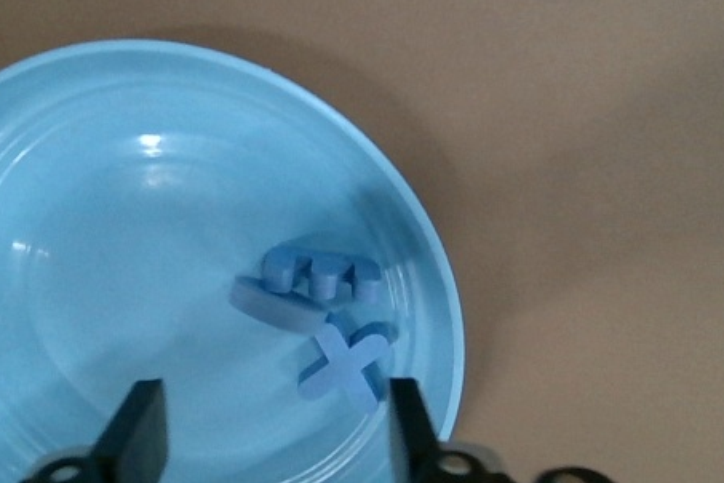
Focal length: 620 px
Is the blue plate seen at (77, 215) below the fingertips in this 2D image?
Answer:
no
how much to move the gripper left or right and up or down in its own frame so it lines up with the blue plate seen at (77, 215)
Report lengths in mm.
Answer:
74 mm left and 40 mm up
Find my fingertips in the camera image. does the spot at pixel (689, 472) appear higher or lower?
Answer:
lower
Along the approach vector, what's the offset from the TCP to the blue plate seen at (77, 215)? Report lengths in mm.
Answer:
61 mm
